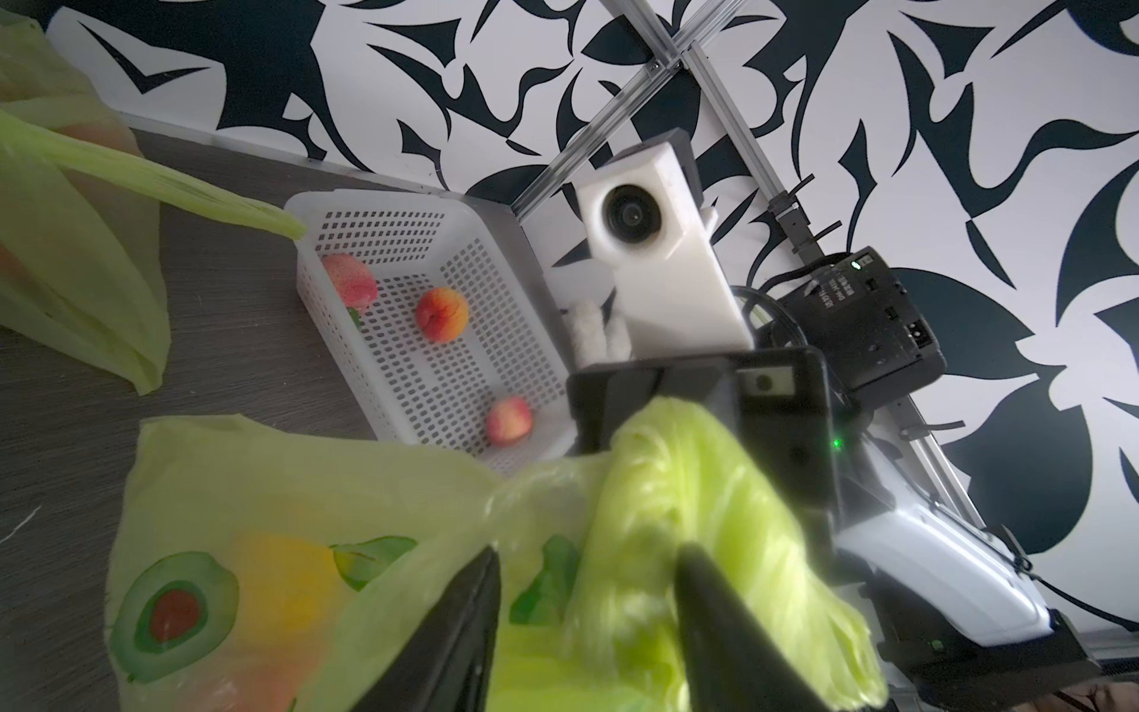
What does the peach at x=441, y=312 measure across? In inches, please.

2.6

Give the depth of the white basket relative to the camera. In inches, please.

20.1

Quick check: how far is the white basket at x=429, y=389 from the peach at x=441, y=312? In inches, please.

3.7

